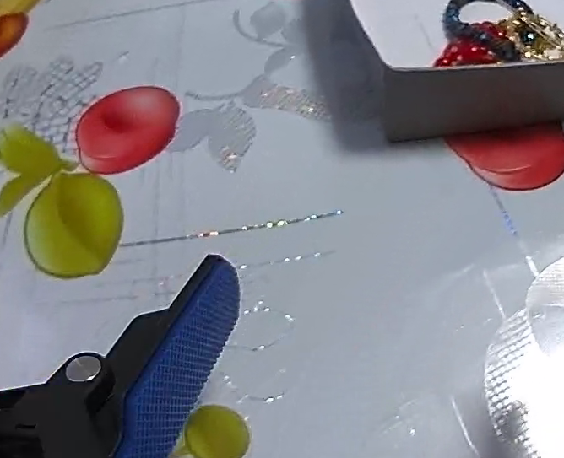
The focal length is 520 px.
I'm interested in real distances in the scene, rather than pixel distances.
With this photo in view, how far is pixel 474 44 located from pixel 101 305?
192 millimetres

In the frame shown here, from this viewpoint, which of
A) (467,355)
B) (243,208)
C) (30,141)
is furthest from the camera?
(30,141)

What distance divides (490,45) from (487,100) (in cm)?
5.2

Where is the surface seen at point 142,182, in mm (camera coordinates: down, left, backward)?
(-16, 56, -203)

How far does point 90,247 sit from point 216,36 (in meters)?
0.133

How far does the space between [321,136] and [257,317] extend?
0.082 metres

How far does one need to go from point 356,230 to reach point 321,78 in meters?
0.086

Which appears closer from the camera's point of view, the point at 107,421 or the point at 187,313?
the point at 107,421

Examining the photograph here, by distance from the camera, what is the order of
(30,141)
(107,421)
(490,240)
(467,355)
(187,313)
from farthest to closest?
(30,141) > (490,240) > (467,355) > (187,313) > (107,421)

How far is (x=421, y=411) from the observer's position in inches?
5.48

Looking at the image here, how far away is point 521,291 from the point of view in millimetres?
155

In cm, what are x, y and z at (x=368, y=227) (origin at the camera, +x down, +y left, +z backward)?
(-0.1, -3.0, -17.9)

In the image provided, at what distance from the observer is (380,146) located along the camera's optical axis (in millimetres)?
201

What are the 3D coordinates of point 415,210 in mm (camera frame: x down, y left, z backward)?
(-6, -47, -180)

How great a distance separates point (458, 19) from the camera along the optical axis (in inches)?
9.24

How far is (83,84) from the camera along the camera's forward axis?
0.246m

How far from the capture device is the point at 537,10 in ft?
0.806

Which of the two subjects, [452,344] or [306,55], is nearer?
[452,344]

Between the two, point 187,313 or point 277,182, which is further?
point 277,182

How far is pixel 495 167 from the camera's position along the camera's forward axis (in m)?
0.187

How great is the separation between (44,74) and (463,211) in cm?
22.3

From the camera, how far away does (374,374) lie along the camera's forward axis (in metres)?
0.148

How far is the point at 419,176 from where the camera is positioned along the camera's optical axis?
0.621 feet
